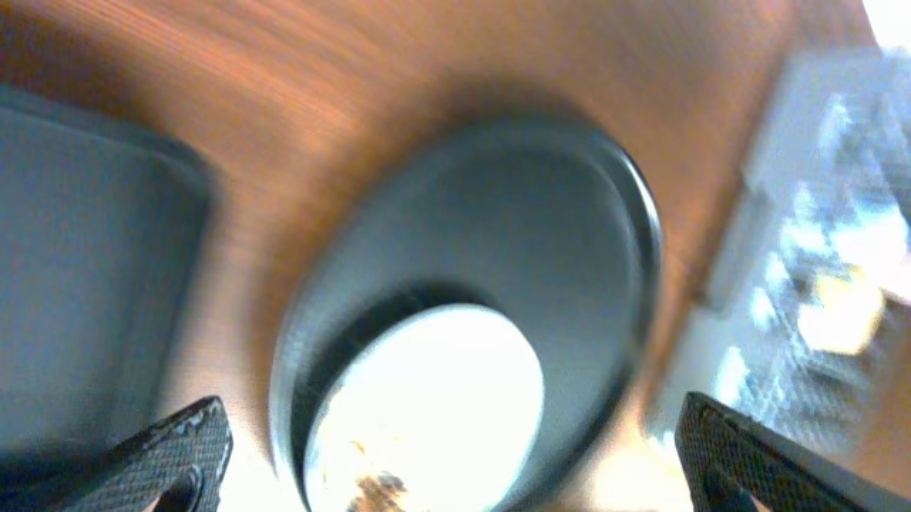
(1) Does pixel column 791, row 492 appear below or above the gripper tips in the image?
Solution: below
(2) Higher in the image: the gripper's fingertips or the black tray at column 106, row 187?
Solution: the black tray at column 106, row 187
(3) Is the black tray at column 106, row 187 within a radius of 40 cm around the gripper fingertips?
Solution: yes
